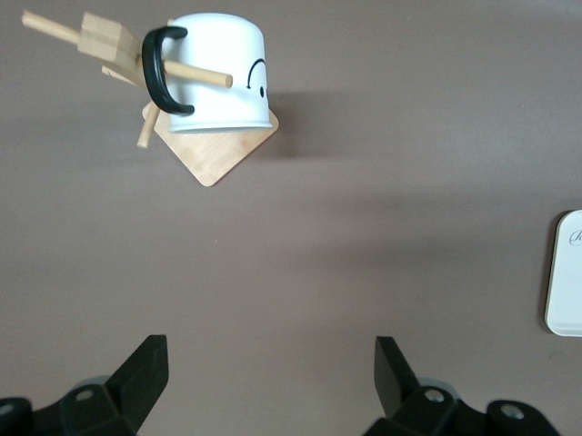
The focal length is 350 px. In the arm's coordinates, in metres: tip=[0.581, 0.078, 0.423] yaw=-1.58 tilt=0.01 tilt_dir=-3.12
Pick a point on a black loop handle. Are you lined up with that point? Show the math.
Black loop handle: pixel (152, 61)
Where the gripper would land: (288, 232)
Gap right in the picture ≈ -0.086 m
Gap up in the picture ≈ 0.168 m
Picture right, in the arm's axes = (cos(yaw), sin(yaw)) = (cos(-1.58), sin(-1.58)) = (-0.009, -1.000)
Picture up, in the arm's axes = (-sin(yaw), cos(yaw)) = (1.000, -0.009)
Move = gap right × picture right + gap up × picture up = -0.086 × (-0.009, -1.000) + 0.168 × (1.000, -0.009) = (0.169, 0.084) m
New position = tip + move = (0.581, 0.078) + (0.169, 0.084) = (0.750, 0.162) m
Length of the move = √(0.169² + 0.084²) = 0.189 m
Lined up (within 0.02 m)? 0.189 ≥ 0.02, so no
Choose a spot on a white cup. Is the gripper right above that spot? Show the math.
White cup: pixel (221, 43)
Where the gripper would land: (288, 232)
Gap right in the picture ≈ -0.041 m
Gap up in the picture ≈ 0.189 m
Picture right, in the arm's axes = (cos(yaw), sin(yaw)) = (cos(-1.58), sin(-1.58)) = (-0.009, -1.000)
Picture up, in the arm's axes = (-sin(yaw), cos(yaw)) = (1.000, -0.009)
Move = gap right × picture right + gap up × picture up = -0.041 × (-0.009, -1.000) + 0.189 × (1.000, -0.009) = (0.189, 0.039) m
New position = tip + move = (0.581, 0.078) + (0.189, 0.039) = (0.770, 0.117) m
Length of the move = √(0.189² + 0.039²) = 0.193 m
Lined up (within 0.02 m)? 0.193 ≥ 0.02, so no
